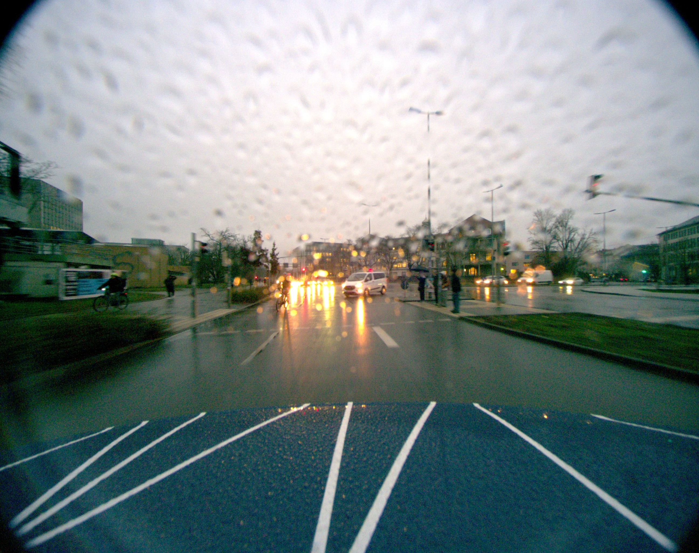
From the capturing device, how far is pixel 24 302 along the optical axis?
1259 cm

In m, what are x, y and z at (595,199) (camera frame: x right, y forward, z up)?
(11.96, 11.98, 3.91)

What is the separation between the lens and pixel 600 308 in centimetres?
1105

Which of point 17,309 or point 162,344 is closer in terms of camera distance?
point 162,344

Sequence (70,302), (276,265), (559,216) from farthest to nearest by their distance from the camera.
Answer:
(559,216) → (276,265) → (70,302)

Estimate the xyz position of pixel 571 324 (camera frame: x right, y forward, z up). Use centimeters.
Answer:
(681, 758, -141)

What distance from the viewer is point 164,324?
6859mm

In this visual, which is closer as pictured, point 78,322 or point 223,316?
point 78,322

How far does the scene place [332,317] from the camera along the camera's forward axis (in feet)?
33.9

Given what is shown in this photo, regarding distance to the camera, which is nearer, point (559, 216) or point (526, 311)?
point (526, 311)

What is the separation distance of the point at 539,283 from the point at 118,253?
59.6 meters

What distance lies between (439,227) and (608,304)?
66491mm

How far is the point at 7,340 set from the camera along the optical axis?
4194mm

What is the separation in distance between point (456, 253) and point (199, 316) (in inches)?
2852

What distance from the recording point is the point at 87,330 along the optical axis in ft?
17.6

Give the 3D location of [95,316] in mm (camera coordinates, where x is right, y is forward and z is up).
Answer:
(-6193, 5947, -901)

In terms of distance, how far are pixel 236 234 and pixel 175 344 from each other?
5482 centimetres

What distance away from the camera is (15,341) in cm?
440

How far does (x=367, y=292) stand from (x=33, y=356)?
16.8 meters

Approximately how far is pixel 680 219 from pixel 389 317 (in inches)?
742

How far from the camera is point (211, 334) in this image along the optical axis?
25.8ft

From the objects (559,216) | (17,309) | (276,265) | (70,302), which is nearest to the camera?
(17,309)

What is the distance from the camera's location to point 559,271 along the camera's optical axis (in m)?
64.1
